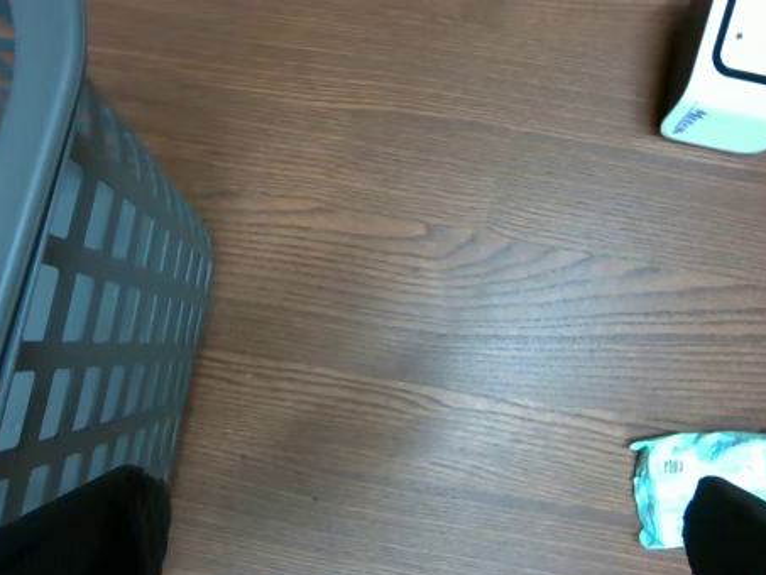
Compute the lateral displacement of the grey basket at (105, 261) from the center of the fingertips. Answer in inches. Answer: 4.9 inches to the left
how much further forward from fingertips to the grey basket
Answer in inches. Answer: 5.2 inches
